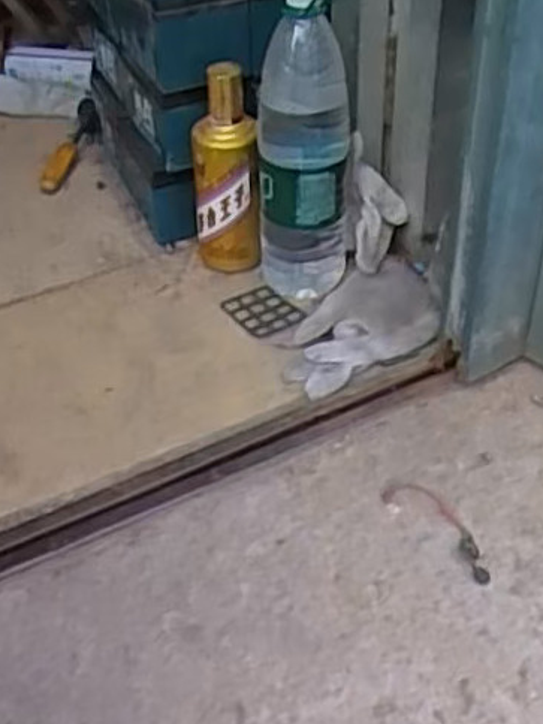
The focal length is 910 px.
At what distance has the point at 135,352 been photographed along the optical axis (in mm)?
917

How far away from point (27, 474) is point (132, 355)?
0.174 meters

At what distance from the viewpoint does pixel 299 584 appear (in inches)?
28.94

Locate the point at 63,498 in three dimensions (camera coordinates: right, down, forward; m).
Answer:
(-0.174, 0.114, 0.769)

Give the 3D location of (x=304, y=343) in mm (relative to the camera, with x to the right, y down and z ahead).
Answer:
(32, -19, 903)

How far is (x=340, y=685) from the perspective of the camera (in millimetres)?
686

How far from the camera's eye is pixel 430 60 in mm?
901

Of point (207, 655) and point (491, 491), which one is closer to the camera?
point (207, 655)

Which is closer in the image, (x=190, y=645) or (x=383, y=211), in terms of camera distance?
(x=190, y=645)

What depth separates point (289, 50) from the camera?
2.732 ft

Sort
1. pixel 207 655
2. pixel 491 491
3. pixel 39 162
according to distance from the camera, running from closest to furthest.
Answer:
pixel 207 655 → pixel 491 491 → pixel 39 162

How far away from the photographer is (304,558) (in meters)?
0.748

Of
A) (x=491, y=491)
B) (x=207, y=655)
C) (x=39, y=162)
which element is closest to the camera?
(x=207, y=655)

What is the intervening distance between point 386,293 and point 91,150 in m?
0.518

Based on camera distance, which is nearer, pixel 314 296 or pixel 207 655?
pixel 207 655

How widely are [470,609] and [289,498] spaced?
6.51 inches

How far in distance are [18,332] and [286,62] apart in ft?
1.271

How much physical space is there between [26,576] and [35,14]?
1.111m

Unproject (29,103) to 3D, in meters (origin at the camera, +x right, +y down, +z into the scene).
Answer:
(-0.353, -0.375, 1.290)

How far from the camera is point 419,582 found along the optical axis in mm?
741

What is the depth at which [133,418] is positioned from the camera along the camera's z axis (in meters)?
0.838

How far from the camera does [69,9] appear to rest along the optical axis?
146.2 cm

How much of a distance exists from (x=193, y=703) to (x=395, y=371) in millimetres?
359
